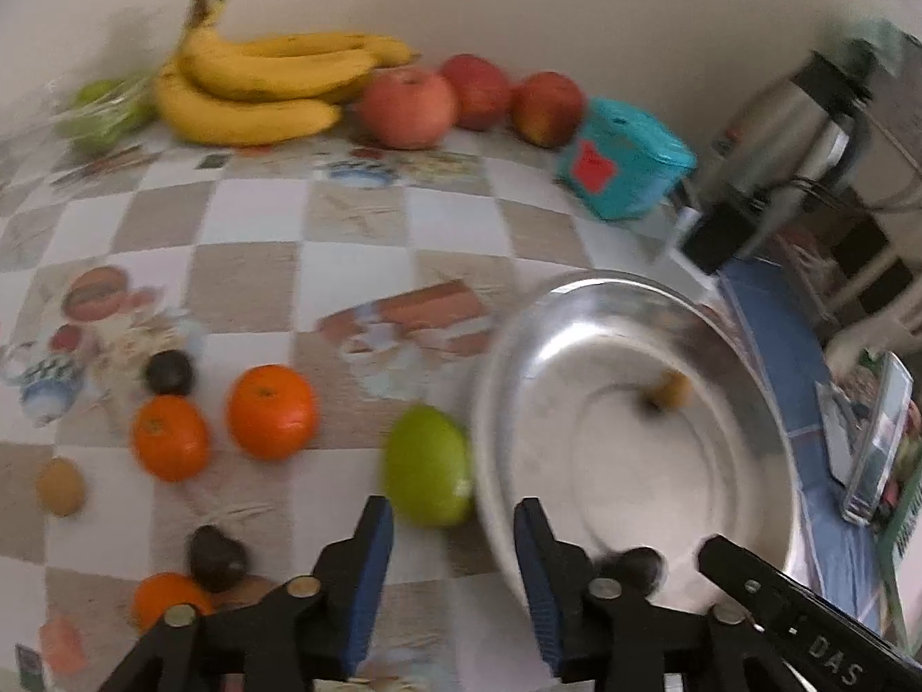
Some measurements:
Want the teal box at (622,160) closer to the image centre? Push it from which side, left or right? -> Right
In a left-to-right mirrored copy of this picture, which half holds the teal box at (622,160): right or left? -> Left
